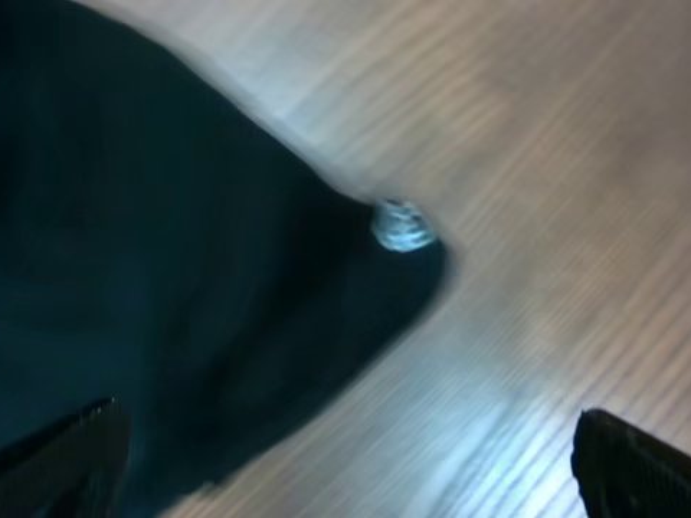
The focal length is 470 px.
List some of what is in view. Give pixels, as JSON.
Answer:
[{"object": "small round white logo", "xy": [399, 225]}]

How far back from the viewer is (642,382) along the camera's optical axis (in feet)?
0.674

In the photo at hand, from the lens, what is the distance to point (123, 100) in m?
0.180

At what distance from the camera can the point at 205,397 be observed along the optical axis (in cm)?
18.7

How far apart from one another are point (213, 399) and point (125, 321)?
46 mm

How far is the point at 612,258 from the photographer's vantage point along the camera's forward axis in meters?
0.200

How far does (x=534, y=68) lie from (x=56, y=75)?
0.188 m

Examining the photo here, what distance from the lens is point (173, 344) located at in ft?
0.613

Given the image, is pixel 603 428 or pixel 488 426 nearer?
pixel 603 428

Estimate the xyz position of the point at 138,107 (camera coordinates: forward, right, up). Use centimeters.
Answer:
(18.1, -8.0, 5.8)

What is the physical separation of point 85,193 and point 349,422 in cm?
14.0

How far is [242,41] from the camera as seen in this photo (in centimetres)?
18.3

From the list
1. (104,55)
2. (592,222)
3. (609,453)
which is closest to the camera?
(609,453)

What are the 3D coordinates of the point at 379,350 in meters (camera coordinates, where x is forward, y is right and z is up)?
(0.195, 0.014, -0.038)

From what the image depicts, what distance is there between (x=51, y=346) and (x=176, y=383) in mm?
51

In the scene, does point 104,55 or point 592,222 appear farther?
point 592,222

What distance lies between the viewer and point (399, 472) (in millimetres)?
201

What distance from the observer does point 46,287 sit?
183 mm
